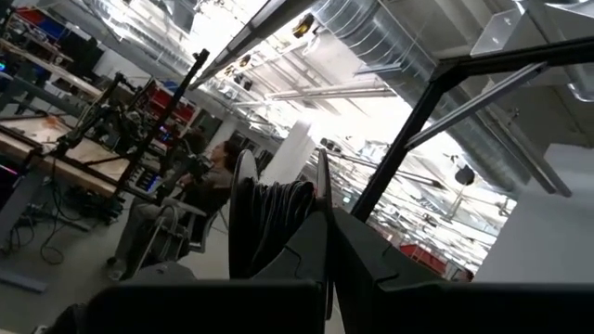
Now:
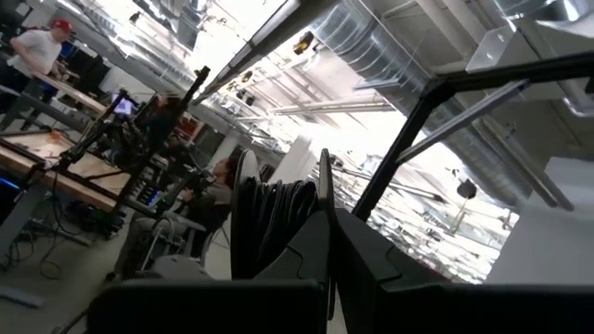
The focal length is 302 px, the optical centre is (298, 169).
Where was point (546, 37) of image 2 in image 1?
[555, 20]
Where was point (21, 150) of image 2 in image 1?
[18, 135]
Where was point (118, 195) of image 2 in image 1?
[117, 180]
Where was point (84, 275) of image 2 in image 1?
[86, 260]
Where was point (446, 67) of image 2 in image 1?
[449, 51]
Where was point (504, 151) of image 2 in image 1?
[505, 138]
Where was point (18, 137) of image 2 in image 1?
[13, 122]
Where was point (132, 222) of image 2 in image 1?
[132, 208]
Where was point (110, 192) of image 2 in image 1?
[110, 178]
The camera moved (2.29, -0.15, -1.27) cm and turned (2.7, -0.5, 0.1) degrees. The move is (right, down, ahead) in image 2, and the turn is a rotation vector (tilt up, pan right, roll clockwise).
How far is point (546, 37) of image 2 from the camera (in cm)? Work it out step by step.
In image 1: (555, 20)
Lens distortion: small
With the camera's turn undone = (555, 20) rotated by (-2.7, 0.5, -0.1) degrees = (554, 36)
Shift in x = 554 - 546 = 8 px, too small to triangulate
Depth ~ 141.5 cm
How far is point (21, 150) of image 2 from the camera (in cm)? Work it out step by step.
In image 1: (18, 135)
Lens distortion: small
With the camera's turn undone = (18, 135) rotated by (-2.7, 0.5, -0.1) degrees = (24, 150)
Shift in x = 24 - 21 = 3 px, too small to triangulate
Depth ~ 178.7 cm
